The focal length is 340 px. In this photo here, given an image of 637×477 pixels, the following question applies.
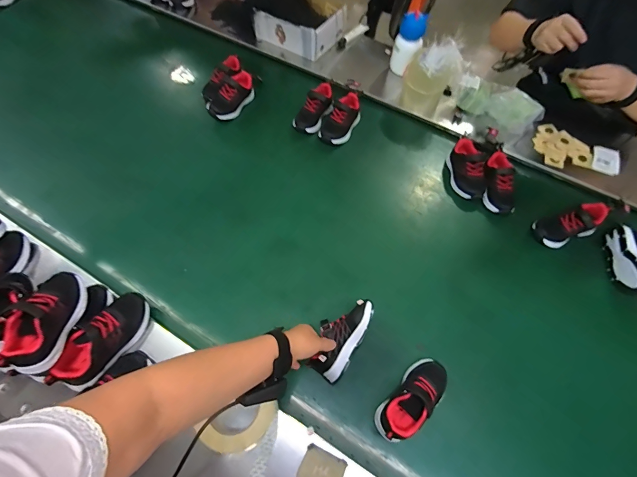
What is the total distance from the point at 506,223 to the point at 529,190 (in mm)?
128

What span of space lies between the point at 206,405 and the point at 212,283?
37.7 centimetres

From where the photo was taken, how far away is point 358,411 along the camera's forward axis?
58.0 centimetres

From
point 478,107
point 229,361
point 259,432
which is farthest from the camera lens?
point 478,107

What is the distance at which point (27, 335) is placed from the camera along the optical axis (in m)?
0.502

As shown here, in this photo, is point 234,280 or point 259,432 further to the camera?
point 234,280

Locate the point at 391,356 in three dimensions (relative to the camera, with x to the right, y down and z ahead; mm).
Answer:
(134, 216, 617)

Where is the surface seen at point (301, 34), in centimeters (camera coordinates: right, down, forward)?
(-4.8, -58.0, 95.8)

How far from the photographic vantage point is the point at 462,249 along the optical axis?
2.534 feet

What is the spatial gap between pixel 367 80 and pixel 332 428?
2.897ft

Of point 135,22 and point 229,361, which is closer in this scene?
point 229,361

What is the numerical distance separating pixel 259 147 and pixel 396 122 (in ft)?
1.240

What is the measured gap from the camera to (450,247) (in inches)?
30.05

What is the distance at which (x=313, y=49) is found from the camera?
0.965 m

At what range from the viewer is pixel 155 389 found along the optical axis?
0.982 ft

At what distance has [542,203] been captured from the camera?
0.801 metres

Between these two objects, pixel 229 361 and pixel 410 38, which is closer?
pixel 229 361

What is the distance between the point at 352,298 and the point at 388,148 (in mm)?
436

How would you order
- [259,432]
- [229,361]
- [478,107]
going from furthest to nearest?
[478,107] → [259,432] → [229,361]

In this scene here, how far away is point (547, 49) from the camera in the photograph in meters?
0.734

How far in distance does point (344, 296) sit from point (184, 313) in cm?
31.7

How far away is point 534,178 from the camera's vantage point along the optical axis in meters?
0.850

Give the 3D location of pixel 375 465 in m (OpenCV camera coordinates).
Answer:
(0.092, 0.366, 0.544)
